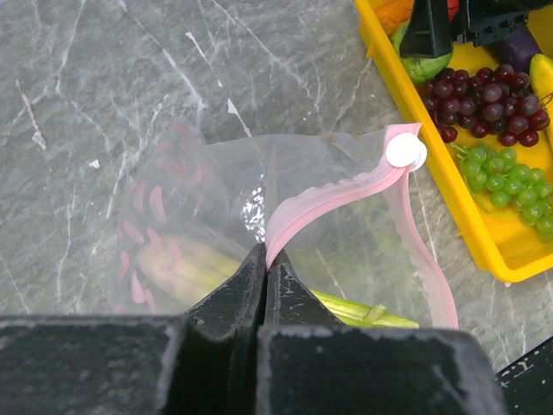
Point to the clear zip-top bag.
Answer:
[206, 199]

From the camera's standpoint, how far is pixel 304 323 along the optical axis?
0.076 meters

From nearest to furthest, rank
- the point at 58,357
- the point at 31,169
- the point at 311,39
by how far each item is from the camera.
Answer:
the point at 58,357, the point at 31,169, the point at 311,39

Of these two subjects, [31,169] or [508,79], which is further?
[31,169]

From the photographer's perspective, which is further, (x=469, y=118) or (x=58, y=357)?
(x=469, y=118)

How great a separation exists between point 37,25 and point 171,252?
0.360 metres

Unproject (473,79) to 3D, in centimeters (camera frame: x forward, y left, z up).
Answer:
(43.3, -23.4, 15.2)

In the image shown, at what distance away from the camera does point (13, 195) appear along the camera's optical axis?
0.442 metres

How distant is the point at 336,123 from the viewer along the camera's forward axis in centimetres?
46.2

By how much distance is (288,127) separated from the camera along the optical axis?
461 mm

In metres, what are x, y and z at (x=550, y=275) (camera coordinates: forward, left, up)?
(0.418, -0.318, -0.079)

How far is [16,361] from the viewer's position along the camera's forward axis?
32 millimetres

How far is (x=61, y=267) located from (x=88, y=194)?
0.289 feet

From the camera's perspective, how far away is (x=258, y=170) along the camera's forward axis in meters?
0.451

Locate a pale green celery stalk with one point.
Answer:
(362,311)

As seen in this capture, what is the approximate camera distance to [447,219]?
434 mm

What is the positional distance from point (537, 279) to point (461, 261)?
0.292 feet

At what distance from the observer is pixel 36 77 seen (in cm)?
47.8

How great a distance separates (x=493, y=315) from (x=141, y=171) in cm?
43.8
